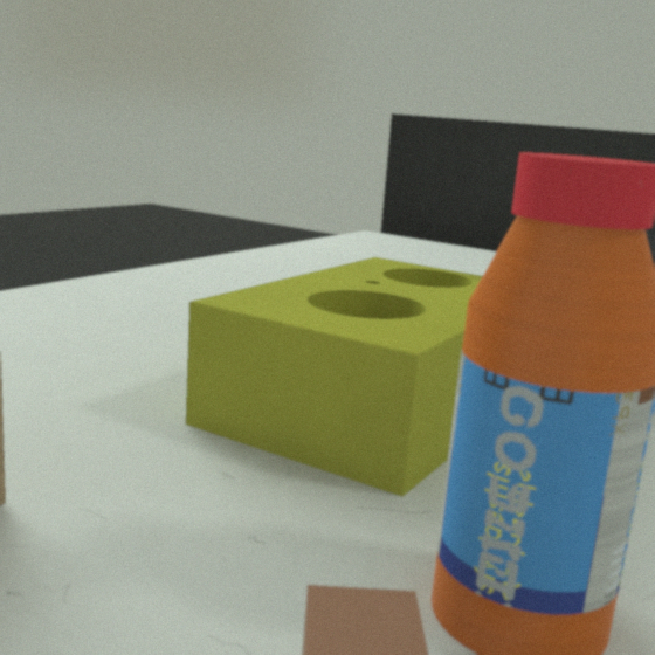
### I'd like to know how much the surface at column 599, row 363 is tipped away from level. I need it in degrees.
90

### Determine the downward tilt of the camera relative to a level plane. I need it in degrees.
15

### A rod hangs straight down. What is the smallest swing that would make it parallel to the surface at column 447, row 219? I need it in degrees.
0

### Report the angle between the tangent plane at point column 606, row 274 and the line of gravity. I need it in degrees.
22

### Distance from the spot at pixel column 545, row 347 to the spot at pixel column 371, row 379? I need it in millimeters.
100

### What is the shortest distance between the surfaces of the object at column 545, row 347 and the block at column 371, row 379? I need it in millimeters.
42

